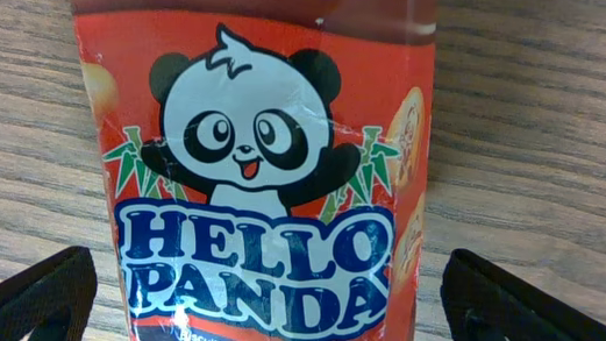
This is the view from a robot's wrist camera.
[request] sideways + vertical offset from gripper axis to the red box at (257, 157)
[A] left: 0.0 cm and up: 4.0 cm [B] left: 0.0 cm and down: 4.0 cm
[reply] A
